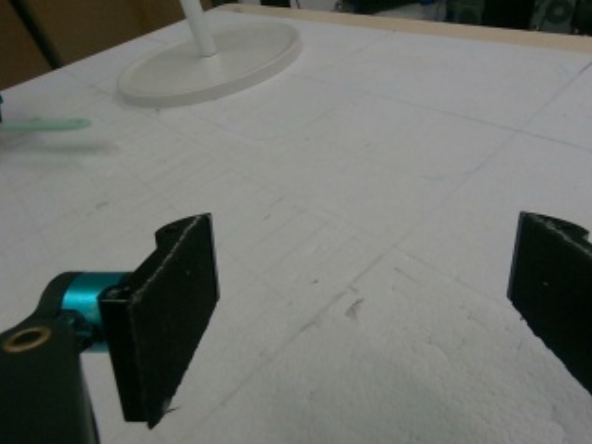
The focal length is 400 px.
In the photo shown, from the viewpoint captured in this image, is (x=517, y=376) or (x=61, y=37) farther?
(x=61, y=37)

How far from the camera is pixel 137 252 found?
23.3 cm

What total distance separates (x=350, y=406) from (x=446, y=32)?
38.7 cm

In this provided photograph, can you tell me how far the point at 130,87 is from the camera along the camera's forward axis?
1.415ft

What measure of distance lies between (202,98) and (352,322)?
0.293m

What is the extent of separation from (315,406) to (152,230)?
15.2cm

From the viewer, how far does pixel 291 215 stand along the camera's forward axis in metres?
0.228

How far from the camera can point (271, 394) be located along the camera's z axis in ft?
0.492

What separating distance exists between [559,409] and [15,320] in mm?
245

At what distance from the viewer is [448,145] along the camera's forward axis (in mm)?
246

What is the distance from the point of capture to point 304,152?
0.276 meters

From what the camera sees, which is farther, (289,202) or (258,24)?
(258,24)

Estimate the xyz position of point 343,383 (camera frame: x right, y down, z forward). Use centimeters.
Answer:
(1.7, 5.9, 14.7)

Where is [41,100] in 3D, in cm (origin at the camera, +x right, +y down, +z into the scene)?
(-30.6, -14.6, 50.2)

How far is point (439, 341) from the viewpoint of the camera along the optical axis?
150 millimetres

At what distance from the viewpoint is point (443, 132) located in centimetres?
25.8

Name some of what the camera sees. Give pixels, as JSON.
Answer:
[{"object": "utensil", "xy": [45, 123]}]

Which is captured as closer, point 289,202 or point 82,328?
point 82,328
